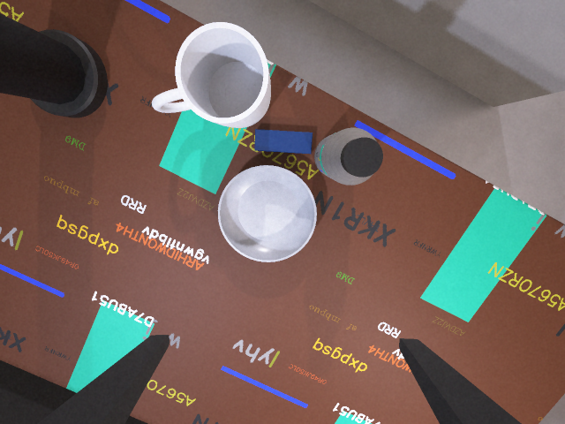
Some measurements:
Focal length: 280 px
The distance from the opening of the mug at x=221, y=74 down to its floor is 7.9 cm.
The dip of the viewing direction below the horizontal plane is 78°.
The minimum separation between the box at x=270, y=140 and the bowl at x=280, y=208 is 1.9 cm.
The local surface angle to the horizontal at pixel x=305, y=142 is 0°.
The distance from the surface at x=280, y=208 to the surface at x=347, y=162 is 14.7 cm.
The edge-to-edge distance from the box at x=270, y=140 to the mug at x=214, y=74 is 0.6 cm.
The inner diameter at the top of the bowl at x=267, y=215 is 11.1 cm.
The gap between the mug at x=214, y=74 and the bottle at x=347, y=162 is 6.9 cm.
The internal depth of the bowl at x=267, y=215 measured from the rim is 2.3 cm.
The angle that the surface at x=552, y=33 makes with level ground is 90°.
